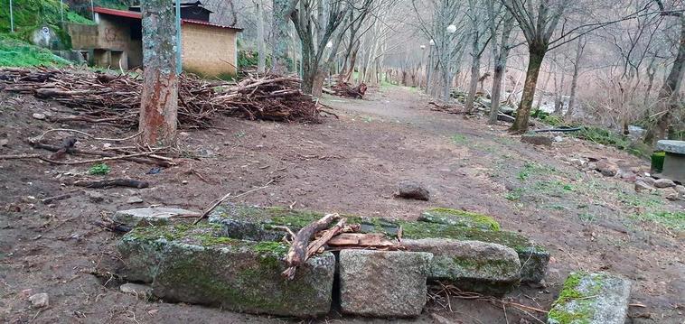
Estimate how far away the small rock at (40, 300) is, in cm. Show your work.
Opposite edges: (28, 299), (49, 299)
True span ≈ 10.8 cm
Span in pixels = 49 - 28 = 21 px
Focal length ≈ 440 px
Distance from the camera = focal length * true span / span in pixels = 440 * 10.8 / 21 = 226.3 cm
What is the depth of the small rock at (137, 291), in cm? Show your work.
Opposite edges: (119, 287), (151, 292)
True span ≈ 18.7 cm
Span in pixels = sqrt((151 - 119)^2 + (292 - 287)^2) = 32 px
Distance from the camera = focal length * true span / span in pixels = 440 * 18.7 / 32 = 257.1 cm
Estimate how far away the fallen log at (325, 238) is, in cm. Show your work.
Opposite edges: (305, 256), (345, 222)
True span ≈ 31.4 cm
Span in pixels = sqrt((345 - 305)^2 + (256 - 222)^2) = 52 px
Distance from the camera = focal length * true span / span in pixels = 440 * 31.4 / 52 = 265.7 cm
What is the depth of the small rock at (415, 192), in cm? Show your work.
Opposite edges: (397, 188), (430, 192)
True span ≈ 37.9 cm
Span in pixels = sqrt((430 - 397)^2 + (192 - 188)^2) = 33 px
Distance from the camera = focal length * true span / span in pixels = 440 * 37.9 / 33 = 505.3 cm
